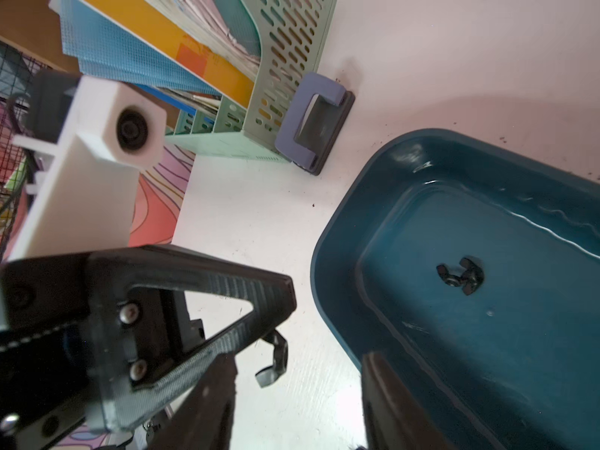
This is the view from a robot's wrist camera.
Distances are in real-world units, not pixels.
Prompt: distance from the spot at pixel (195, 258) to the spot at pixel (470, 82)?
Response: 11.2 inches

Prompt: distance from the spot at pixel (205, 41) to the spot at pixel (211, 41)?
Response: 0.3 inches

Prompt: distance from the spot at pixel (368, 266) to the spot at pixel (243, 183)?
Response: 11.2 inches

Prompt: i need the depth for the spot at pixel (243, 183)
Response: 18.3 inches

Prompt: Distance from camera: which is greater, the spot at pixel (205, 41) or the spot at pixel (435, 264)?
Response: the spot at pixel (205, 41)

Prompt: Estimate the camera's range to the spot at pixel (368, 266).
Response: 10.6 inches

